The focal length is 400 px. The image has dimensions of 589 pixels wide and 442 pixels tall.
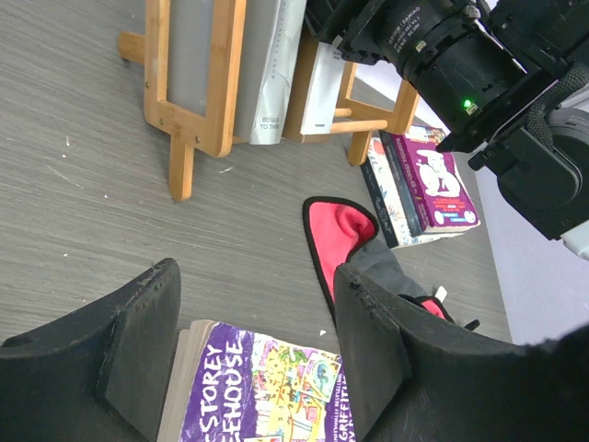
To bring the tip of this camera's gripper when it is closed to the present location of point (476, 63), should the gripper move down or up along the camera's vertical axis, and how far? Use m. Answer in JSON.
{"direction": "up", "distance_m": 0.126}

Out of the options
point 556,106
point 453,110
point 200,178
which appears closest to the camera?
point 556,106

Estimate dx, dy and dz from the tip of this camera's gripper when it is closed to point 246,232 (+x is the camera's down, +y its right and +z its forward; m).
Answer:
(-0.005, -0.046, 0.341)

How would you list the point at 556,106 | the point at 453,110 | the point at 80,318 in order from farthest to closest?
the point at 453,110
the point at 556,106
the point at 80,318

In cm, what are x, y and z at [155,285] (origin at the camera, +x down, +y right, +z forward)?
(1.9, -4.0, 11.1)

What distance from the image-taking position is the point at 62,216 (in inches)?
14.02

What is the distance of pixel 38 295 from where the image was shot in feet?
1.057

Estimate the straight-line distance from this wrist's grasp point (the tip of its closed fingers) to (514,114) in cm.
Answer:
22.6

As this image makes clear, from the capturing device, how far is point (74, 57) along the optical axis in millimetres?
419

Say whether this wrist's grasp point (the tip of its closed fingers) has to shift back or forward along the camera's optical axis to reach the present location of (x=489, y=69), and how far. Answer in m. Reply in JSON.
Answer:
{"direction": "forward", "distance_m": 0.130}

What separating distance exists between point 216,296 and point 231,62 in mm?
242

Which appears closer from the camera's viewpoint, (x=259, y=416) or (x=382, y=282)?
(x=259, y=416)

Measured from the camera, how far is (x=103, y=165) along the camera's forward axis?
0.400m

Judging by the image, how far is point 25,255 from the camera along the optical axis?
32.6 centimetres

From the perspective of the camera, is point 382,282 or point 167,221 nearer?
point 167,221

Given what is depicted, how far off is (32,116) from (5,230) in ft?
0.396

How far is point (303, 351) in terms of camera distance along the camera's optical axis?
0.384 m

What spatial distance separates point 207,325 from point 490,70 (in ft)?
0.933

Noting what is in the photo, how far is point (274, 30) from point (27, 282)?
0.976ft

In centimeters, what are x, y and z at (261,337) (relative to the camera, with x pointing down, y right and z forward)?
(10.7, -3.1, 36.4)

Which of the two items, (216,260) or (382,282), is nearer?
(216,260)

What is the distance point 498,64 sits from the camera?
0.278 m

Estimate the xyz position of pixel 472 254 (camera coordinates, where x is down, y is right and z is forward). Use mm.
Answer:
(69, 363, 846)

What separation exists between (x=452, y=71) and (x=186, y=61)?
253 millimetres

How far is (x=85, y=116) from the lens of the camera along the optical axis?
0.404 m

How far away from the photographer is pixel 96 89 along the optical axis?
423mm

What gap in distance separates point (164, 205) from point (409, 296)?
0.367m
